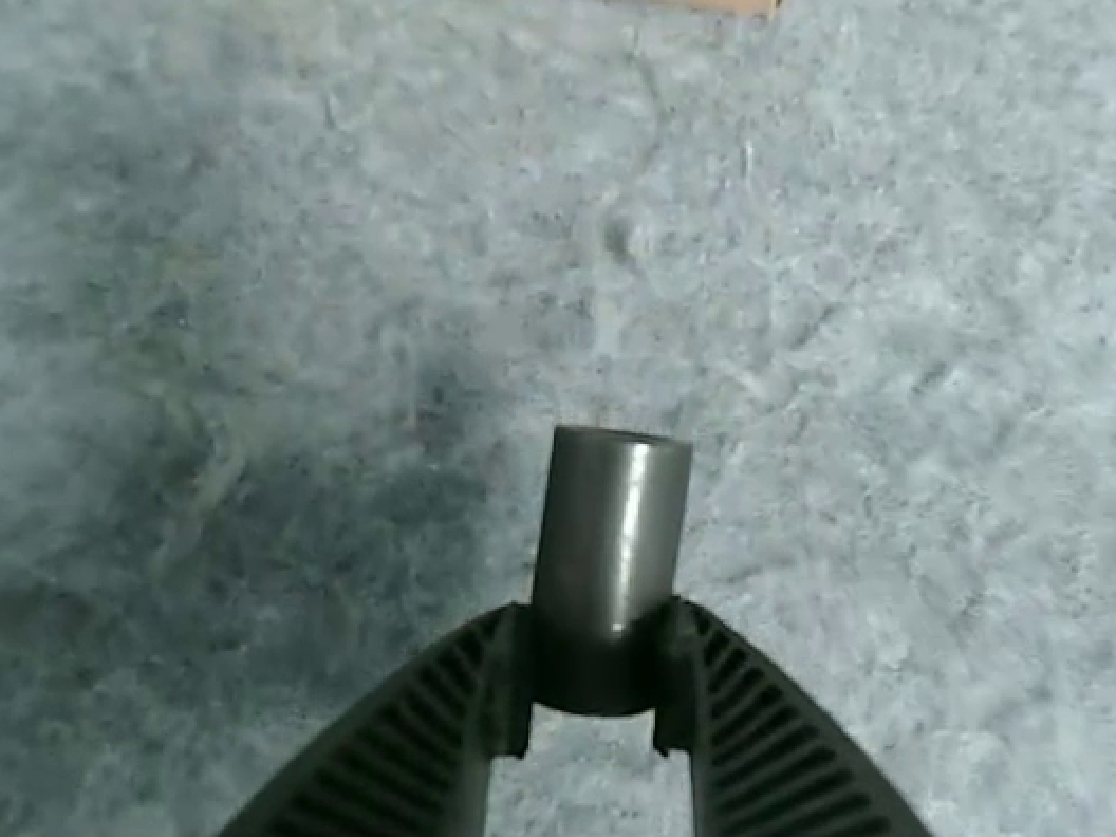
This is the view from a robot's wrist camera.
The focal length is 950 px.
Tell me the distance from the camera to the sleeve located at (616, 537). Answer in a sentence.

Along the camera's viewing axis, the sleeve located at (616, 537) is 11.5 centimetres out.

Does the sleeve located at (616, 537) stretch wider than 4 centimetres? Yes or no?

No.

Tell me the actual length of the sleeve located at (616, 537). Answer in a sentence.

The span of the sleeve located at (616, 537) along its longest direction is 3.7 centimetres.

